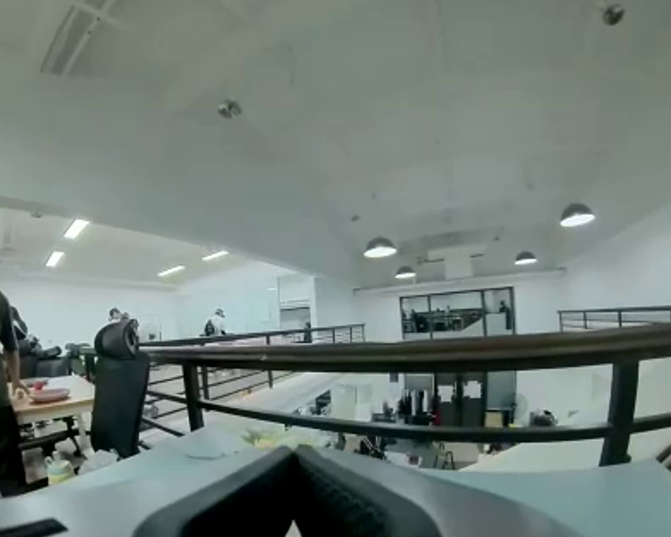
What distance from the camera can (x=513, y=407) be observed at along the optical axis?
17.718ft

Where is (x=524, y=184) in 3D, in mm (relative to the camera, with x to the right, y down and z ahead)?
(3337, -1593, 4188)

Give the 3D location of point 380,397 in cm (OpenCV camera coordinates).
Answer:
(131.6, 349.9, 656.4)

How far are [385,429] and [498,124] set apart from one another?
4009 millimetres

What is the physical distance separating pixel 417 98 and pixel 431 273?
4471 millimetres

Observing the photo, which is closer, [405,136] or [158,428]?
[158,428]

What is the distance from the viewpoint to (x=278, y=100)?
2.74 metres

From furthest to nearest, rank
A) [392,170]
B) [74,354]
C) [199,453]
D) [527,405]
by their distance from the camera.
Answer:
[527,405] → [392,170] → [74,354] → [199,453]

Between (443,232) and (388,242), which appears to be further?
(443,232)

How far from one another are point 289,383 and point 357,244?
12.166ft

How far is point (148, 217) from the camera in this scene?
232.1 centimetres

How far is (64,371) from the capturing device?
183.3 cm

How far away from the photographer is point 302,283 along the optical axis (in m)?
5.60

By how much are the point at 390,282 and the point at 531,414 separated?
503.6cm

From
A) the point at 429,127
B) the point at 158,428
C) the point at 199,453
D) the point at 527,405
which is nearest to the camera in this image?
the point at 199,453

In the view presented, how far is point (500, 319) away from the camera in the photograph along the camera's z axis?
595.6 cm

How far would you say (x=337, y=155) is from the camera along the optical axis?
372.8 cm

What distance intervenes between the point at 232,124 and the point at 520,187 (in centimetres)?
473.6

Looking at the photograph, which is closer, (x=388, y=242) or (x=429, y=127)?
(x=429, y=127)

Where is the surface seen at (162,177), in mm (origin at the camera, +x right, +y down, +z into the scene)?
(-1808, -1057, 2419)

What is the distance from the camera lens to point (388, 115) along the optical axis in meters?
3.10

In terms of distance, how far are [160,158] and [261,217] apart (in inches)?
65.75

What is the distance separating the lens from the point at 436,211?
526.1 centimetres
